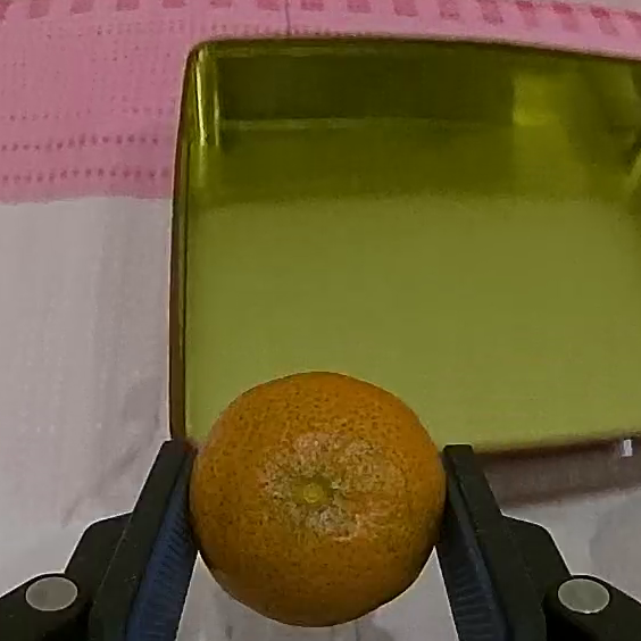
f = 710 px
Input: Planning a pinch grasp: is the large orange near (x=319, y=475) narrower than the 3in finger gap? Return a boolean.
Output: True
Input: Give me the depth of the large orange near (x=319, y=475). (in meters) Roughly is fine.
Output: 0.10
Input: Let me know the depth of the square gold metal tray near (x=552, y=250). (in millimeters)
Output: 284
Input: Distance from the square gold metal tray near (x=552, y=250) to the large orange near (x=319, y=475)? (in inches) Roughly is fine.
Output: 8
